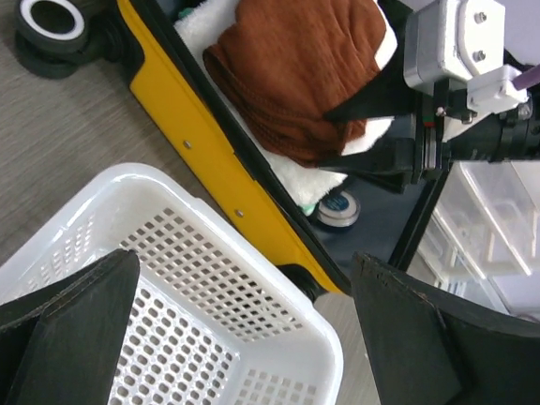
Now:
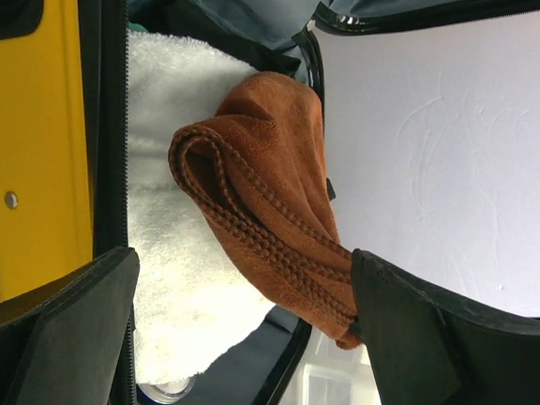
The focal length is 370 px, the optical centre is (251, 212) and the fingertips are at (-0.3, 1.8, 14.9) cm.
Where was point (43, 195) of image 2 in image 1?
[197, 132]
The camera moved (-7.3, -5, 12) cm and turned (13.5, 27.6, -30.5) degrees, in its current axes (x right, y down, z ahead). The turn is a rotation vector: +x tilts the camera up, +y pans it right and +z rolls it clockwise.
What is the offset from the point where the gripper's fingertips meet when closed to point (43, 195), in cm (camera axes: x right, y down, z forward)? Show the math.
Match in image 1: (197, 132)
Lens distortion: small
Corrected for the turn = (197, 132) rotated by (-13.5, -27.6, 30.5) degrees = (35, 141)
Disparity in y = 141 - 195 = -54 px
Pixels from centre = 141 - 212 = -71 px
Depth = (focal length · move down - pixels from centre · move ahead) / disparity = (370 · (-5) - (-71) · 12) / (-54) = (-1850 - (-852)) / (-54) = -998 / (-54) = 18.5 cm
Right of the camera = (x - centre x) · depth / focal length = (43 - 251) · 18.5 / 370 = -10.4 cm
Down from the camera = (y - centre y) · depth / focal length = (195 - 212) · 18.5 / 370 = -0.8 cm
Offset = (right, down, depth) - fingertips = (-10.4, -0.8, 18.5) - (-0.3, 1.8, 14.9) = (-10.1, -2.6, 3.6) cm
If I closed now, would that point be between the fingertips? no
